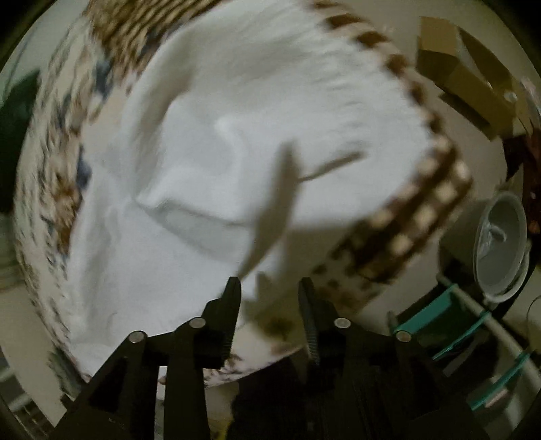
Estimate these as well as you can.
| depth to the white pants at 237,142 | 154 mm |
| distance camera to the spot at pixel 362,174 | 149 mm |
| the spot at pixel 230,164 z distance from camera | 158 mm |
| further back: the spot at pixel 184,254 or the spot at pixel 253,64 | the spot at pixel 184,254 |
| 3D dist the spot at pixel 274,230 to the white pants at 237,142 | 77 mm |
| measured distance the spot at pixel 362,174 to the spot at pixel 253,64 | 127 mm |
